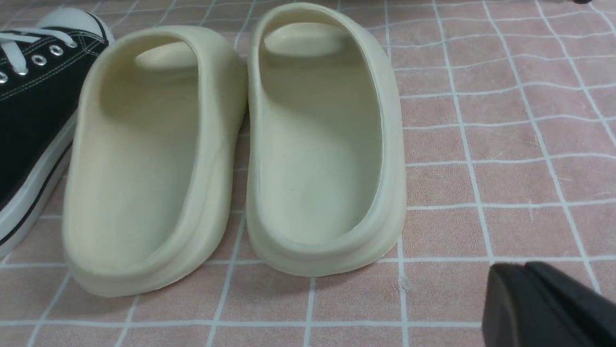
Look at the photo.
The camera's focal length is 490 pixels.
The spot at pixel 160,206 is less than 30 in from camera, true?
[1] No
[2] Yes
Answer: 2
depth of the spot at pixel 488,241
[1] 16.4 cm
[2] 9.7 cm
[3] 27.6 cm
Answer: 3
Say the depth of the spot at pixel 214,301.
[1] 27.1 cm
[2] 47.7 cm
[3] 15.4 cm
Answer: 1
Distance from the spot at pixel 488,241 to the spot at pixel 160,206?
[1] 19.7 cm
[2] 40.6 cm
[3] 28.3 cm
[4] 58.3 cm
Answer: 1
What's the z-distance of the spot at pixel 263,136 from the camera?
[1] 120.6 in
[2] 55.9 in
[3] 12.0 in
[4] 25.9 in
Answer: 3
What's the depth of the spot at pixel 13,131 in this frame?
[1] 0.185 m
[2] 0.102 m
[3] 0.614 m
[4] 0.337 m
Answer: 4
